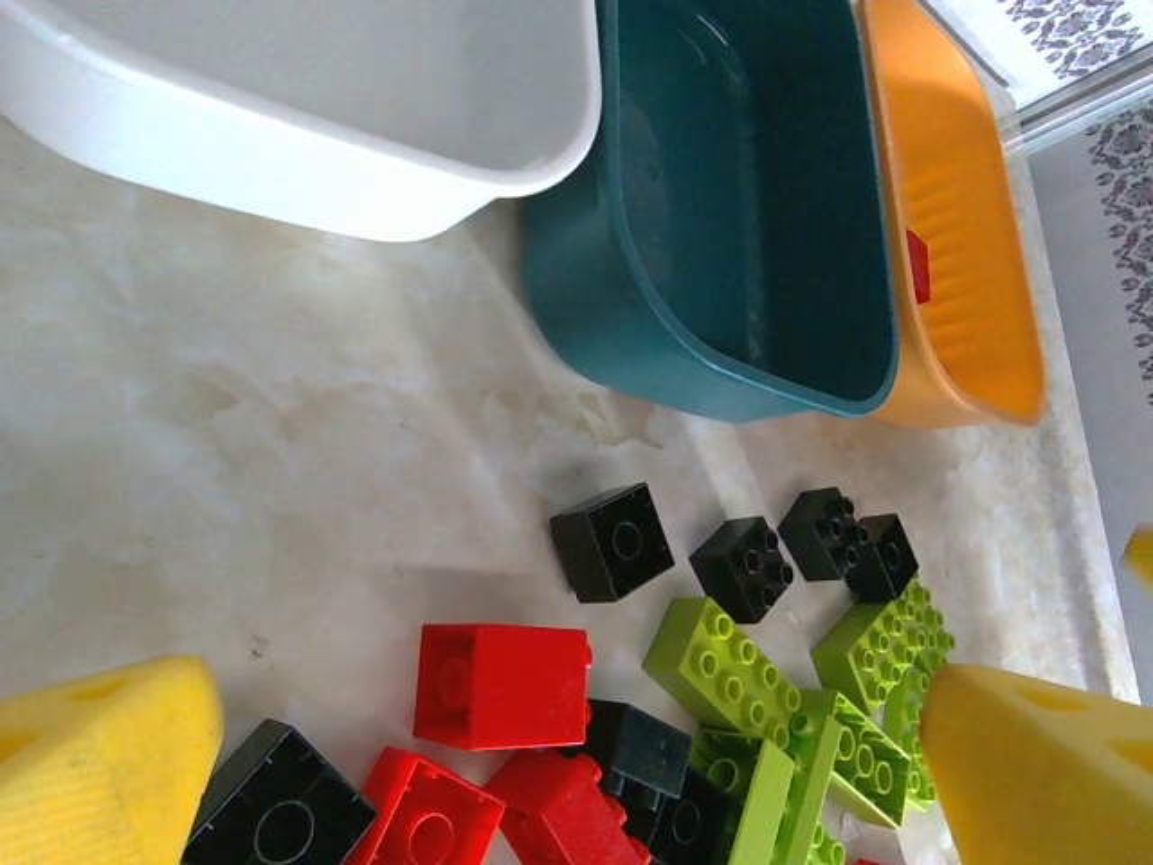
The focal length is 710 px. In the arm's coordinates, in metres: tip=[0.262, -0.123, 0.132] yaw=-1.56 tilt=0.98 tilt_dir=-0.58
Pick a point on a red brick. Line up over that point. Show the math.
Red brick: pixel (505, 685)
Spot straight below the gripper: (271, 677)
Error right in the picture ~ 0.051 m
Error up in the picture ~ -0.002 m
Picture right, in the arm's axes = (cos(yaw), sin(yaw)) = (cos(-1.56), sin(-1.56)) = (0.011, -1.000)
Picture up, in the arm's axes = (-sin(yaw), cos(yaw)) = (1.000, 0.011)
Move = error right * picture right + error up * picture up = 0.051 * (0.011, -1.000) + (-0.002) * (1.000, 0.011) = (-0.001, -0.051) m
Target = tip + move = (0.262, -0.123) + (-0.001, -0.051) = (0.261, -0.174) m
Length of the move = sqrt((-0.001)**2 + (-0.051)**2) = 0.051 m
Already lined up (within 0.02 m)? 0.051 >= 0.02, so no
